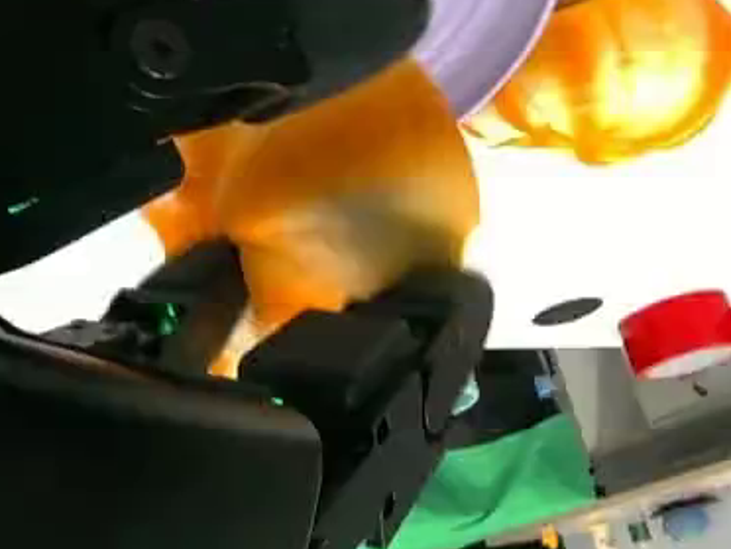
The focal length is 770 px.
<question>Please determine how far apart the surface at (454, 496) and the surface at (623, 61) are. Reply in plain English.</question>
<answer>Roughly 88.5 cm in a straight line.</answer>
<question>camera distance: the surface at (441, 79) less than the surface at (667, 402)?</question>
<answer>Yes</answer>
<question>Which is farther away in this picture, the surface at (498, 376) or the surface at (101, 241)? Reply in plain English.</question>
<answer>The surface at (498, 376) is farther.</answer>
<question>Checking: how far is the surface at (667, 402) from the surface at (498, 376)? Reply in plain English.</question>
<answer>It's about 113.5 cm.</answer>
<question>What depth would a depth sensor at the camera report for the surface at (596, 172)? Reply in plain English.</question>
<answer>41.0 cm from the camera.</answer>
